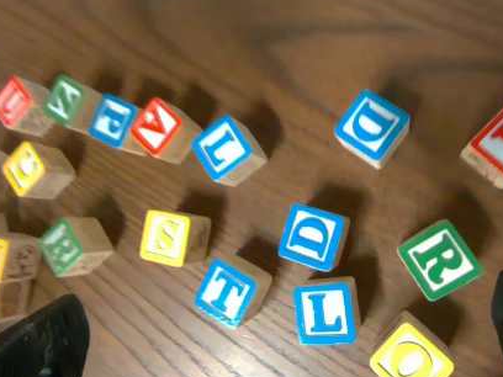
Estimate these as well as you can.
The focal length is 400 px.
Which way the yellow block at (x=24, y=166) moves to reach the yellow-faced wooden cube at (x=174, y=244), left or right in the image: right.
If the yellow cube at (x=6, y=253) were picked up and set down at the yellow-faced wooden cube at (x=174, y=244), it would have traveled across the image to the right.
The yellow block at (x=24, y=166) is the target; the vertical direction the yellow cube at (x=6, y=253) needs to travel in the image is up.
